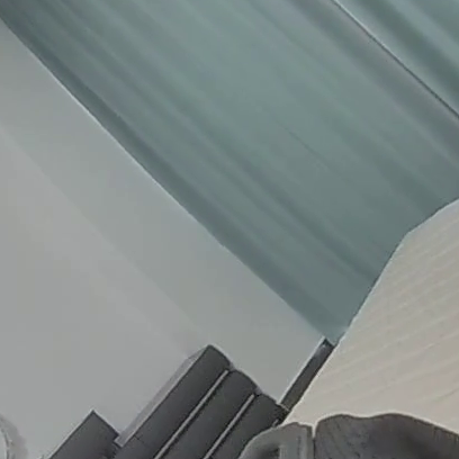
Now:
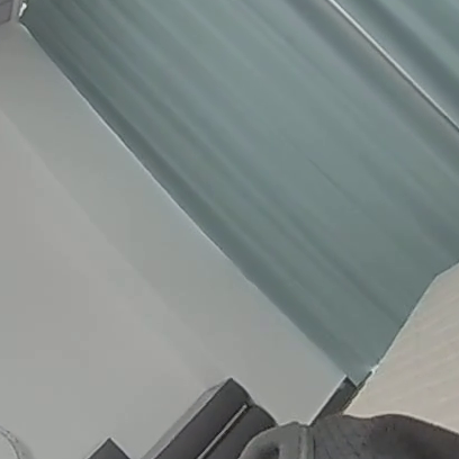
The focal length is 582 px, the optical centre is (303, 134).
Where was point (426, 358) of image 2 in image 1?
[397, 313]
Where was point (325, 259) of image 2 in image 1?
[299, 222]
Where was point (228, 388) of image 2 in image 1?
[209, 355]
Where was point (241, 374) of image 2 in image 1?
[220, 340]
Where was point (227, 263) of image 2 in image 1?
[202, 232]
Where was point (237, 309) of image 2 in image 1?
[214, 277]
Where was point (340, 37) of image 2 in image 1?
[303, 0]
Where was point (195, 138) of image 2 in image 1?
[163, 108]
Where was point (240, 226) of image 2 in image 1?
[213, 194]
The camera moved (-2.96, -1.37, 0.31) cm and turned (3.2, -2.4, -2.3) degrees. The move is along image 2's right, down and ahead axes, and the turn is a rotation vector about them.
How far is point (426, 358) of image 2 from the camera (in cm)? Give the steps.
In image 1: (397, 313)
Lens distortion: too large to triangulate
Depth by eye ~ 135.9 cm
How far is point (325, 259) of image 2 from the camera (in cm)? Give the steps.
In image 1: (299, 222)
Lens distortion: small
Without the rotation = (299, 222) rotated by (-3.2, 2.4, 2.3) degrees = (319, 256)
Shift in x = 319 - 325 = -6 px, too small to triangulate
Depth by eye ~ 269.4 cm
